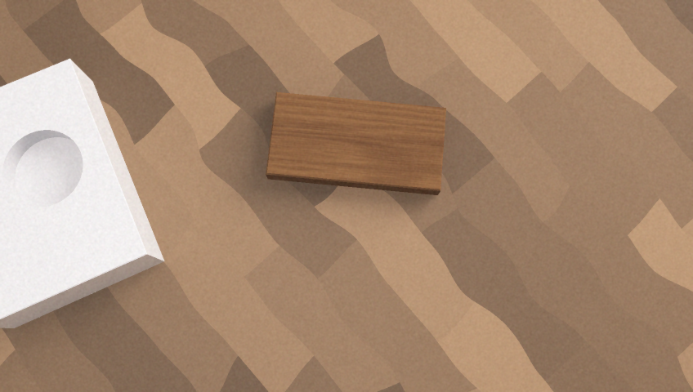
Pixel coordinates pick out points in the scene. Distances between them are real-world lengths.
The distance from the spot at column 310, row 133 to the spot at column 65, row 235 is 0.141 m.
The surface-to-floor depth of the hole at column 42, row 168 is 0.013 m.
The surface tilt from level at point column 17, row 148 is 89 degrees.
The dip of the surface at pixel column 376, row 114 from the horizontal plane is 0 degrees.
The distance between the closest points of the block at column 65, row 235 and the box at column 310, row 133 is 0.072 m.
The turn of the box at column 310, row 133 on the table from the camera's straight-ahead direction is 85 degrees.
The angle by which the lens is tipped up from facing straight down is 12 degrees.
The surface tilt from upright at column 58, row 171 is 90 degrees.
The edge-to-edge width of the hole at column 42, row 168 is 0.042 m.
